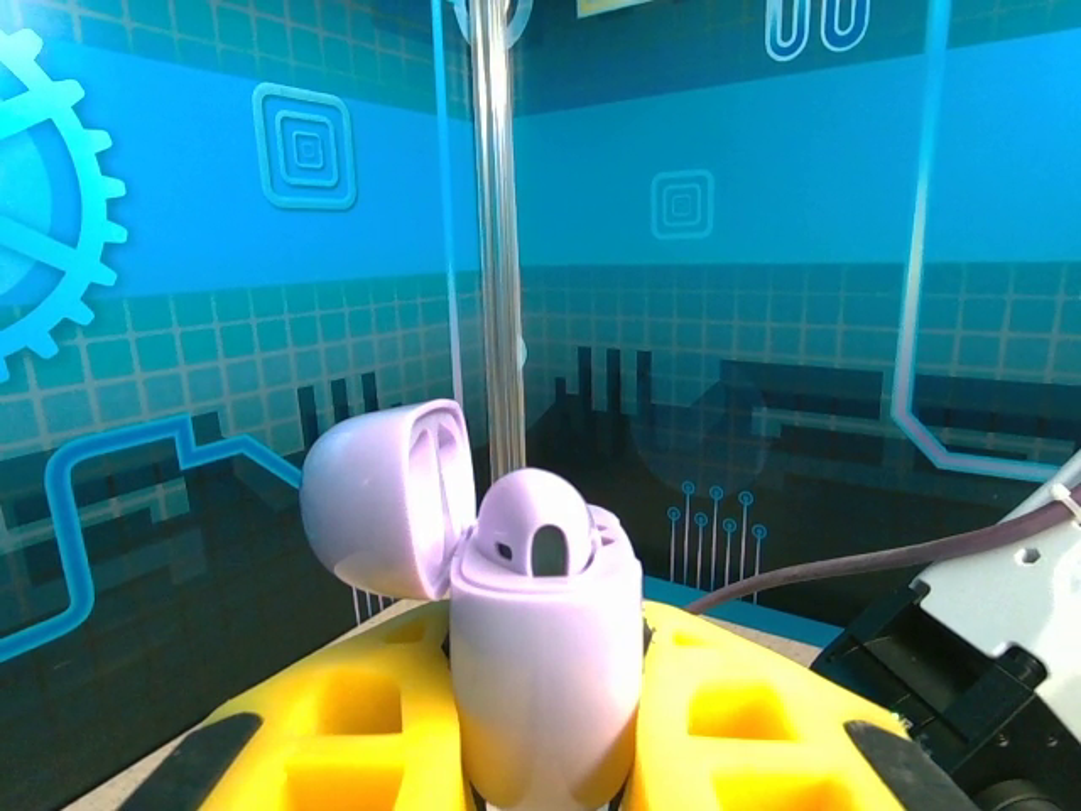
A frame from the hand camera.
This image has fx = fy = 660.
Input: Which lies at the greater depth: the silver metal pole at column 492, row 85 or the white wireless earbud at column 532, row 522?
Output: The silver metal pole
